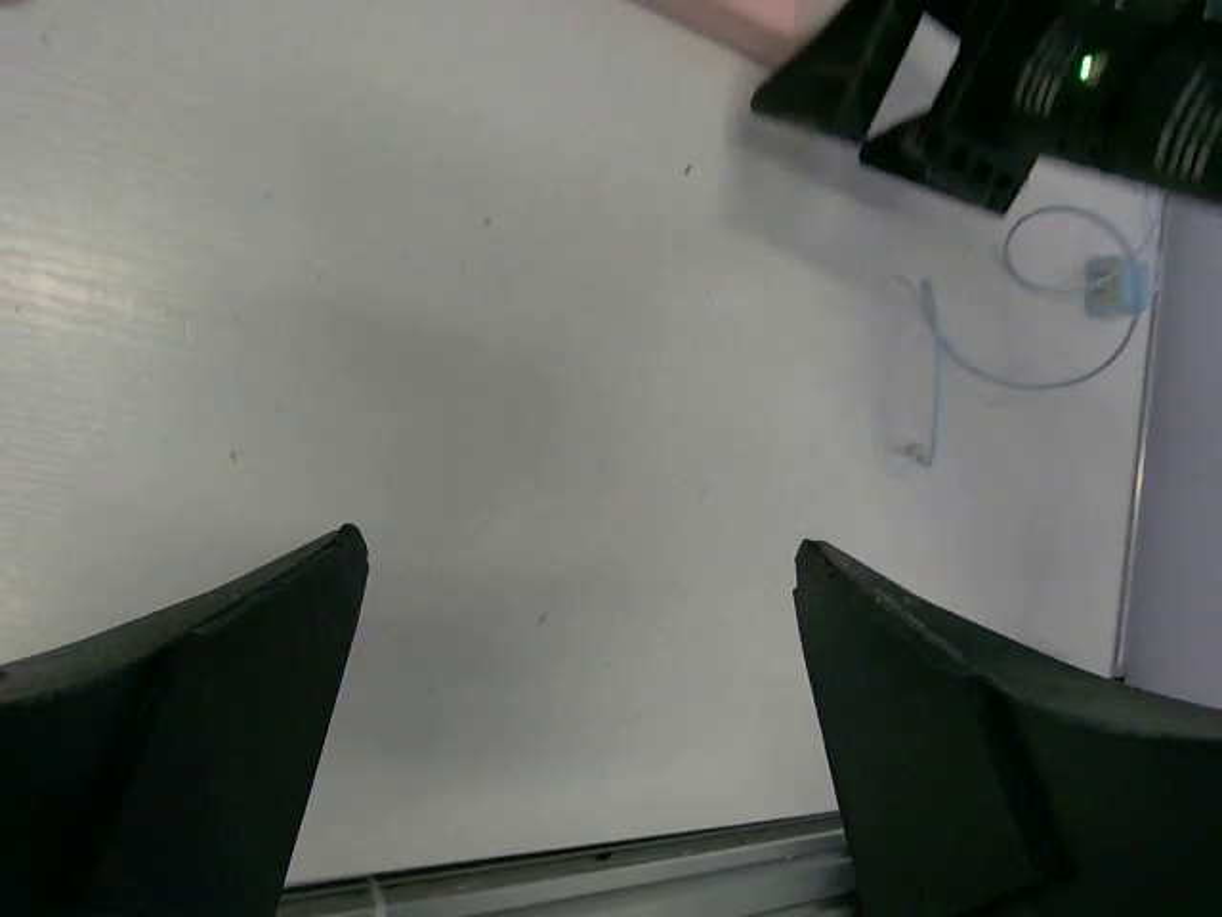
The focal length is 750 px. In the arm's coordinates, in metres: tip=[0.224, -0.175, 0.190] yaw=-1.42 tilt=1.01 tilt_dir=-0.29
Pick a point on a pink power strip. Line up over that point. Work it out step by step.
Pink power strip: at (766, 29)
Going straight down, the gripper lands at: (347, 502)
Error right in the image: about 0.195 m
Error up in the image: about 0.235 m
Image right, in the arm's axes = (cos(yaw), sin(yaw)) = (cos(-1.42), sin(-1.42)) = (0.150, -0.989)
Image up, in the arm's axes = (-sin(yaw), cos(yaw)) = (0.989, 0.150)
Move = error right * image right + error up * image up = 0.195 * (0.150, -0.989) + 0.235 * (0.989, 0.150) = (0.262, -0.158) m
Goal = tip + move = (0.224, -0.175) + (0.262, -0.158) = (0.486, -0.333) m
Length of the move = sqrt(0.262^2 + (-0.158)^2) = 0.306 m
Lined up before moving (within 0.02 m)? 0.306 >= 0.02, so no
